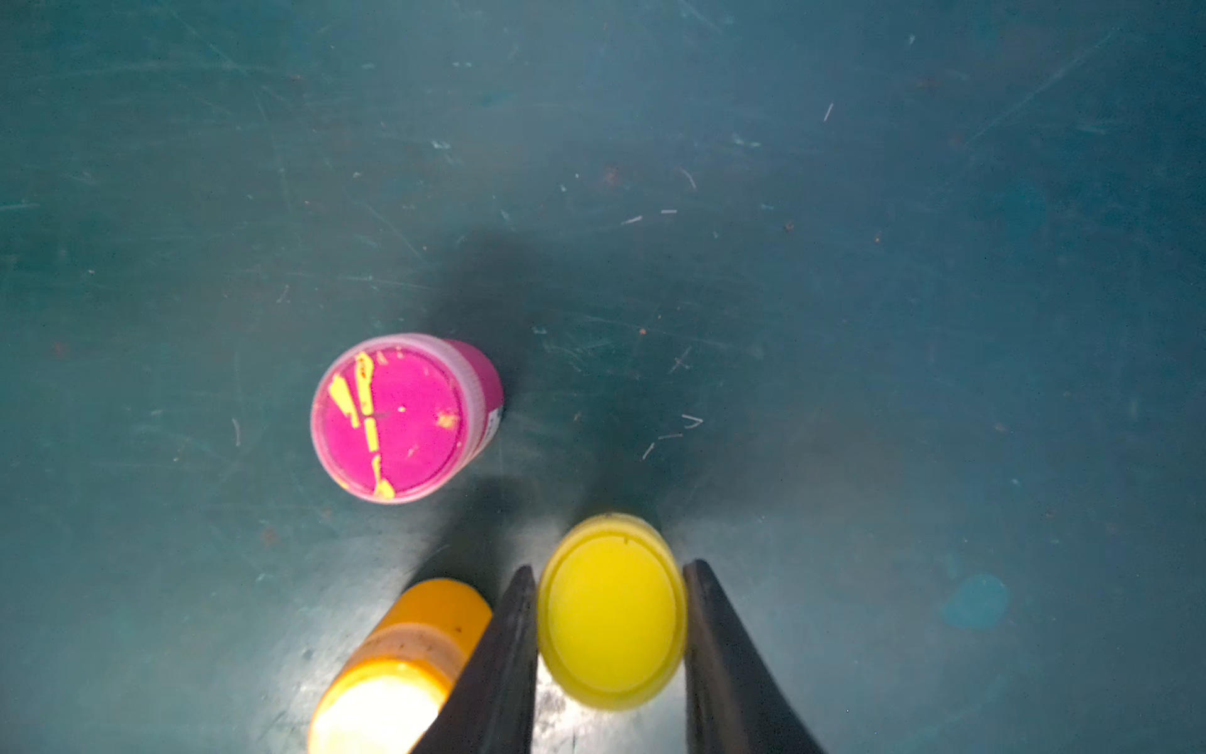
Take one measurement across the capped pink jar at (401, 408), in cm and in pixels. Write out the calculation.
Physical size ≈ 3.3 cm
Edge pixels: (351, 348), (455, 473)
Size in pixels = sqrt((455 - 351)^2 + (473 - 348)^2) = 163 px
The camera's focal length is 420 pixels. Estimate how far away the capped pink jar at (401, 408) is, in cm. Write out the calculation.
Depth = focal length * physical size / size in pixels = 420 * 3.3 / 163 = 8.5 cm
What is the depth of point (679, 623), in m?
0.09
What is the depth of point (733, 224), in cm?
12.9
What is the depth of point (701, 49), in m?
0.13
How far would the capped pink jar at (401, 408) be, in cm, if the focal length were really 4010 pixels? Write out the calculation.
Depth = focal length * physical size / size in pixels = 4010 * 3.3 / 163 = 81.2 cm
